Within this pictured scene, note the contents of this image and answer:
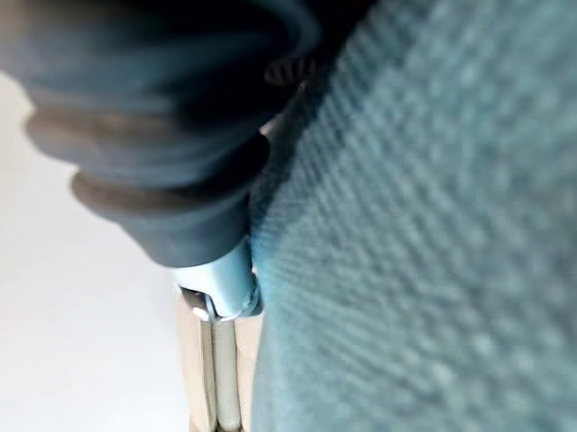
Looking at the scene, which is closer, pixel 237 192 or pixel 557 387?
pixel 557 387

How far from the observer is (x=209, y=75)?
48 millimetres

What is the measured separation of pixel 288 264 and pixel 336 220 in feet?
0.084

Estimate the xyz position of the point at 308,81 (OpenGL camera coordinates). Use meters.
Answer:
(0.007, 0.032, -0.062)

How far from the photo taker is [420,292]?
1.68 inches

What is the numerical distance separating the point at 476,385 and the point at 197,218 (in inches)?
2.50

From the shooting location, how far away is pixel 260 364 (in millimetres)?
102

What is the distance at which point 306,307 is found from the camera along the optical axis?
74 millimetres

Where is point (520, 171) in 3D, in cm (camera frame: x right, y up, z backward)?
(3.7, 0.9, -4.3)

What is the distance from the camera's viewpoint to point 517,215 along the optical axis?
0.044 meters

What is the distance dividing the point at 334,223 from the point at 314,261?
0.046 feet

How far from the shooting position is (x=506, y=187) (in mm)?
45

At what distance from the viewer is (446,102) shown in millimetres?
37

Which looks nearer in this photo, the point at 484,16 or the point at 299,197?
the point at 484,16

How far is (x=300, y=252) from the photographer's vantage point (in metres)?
0.075

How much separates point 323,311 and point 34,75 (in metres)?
0.071

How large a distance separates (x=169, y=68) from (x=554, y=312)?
6.7cm

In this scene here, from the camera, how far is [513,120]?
0.043 m

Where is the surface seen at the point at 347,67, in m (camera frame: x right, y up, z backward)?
(0.013, 0.030, -0.052)

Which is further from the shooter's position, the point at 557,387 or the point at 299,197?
the point at 299,197

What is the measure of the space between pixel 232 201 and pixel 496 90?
5.6 centimetres
